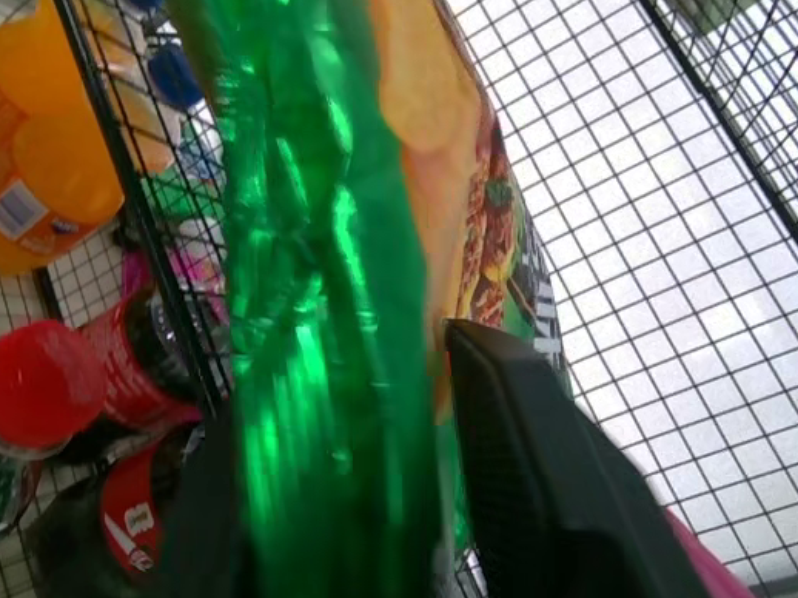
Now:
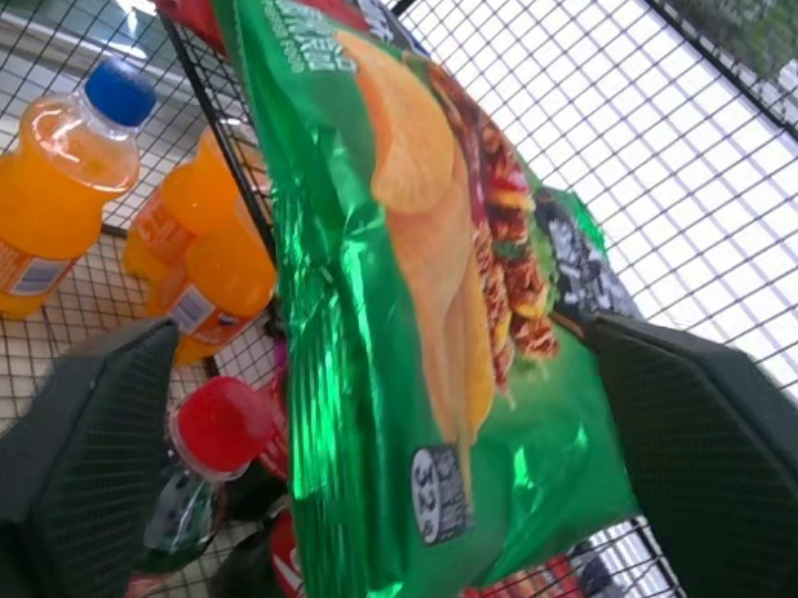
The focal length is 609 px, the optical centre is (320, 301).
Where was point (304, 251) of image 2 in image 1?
moved
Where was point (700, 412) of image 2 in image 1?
on the gripper
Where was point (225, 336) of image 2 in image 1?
[61, 245]
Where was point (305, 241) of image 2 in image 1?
moved
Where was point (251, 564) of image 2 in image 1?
[78, 518]
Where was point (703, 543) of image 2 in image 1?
on the gripper
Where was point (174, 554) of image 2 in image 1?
out of view
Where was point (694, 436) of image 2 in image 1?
on the gripper
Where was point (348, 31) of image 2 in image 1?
out of view
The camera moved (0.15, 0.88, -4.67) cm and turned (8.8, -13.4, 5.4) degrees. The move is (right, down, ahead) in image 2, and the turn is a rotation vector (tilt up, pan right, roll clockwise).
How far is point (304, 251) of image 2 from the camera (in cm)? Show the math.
In image 1: it moved, so can't triangulate
Estimated depth ≈ 10.9 cm
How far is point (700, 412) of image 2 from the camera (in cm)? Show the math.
In image 1: it moves with the camera, so can't triangulate
Estimated depth ≈ 7.4 cm
